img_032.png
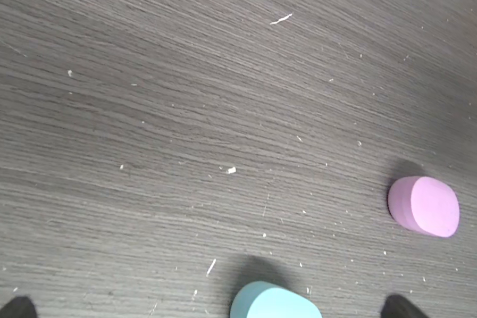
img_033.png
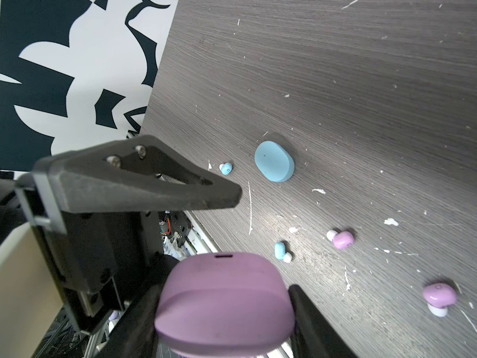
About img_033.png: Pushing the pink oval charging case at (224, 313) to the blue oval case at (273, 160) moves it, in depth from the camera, farther
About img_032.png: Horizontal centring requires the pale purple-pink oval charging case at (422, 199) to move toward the left.
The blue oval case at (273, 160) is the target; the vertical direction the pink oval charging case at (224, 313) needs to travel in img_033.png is up.
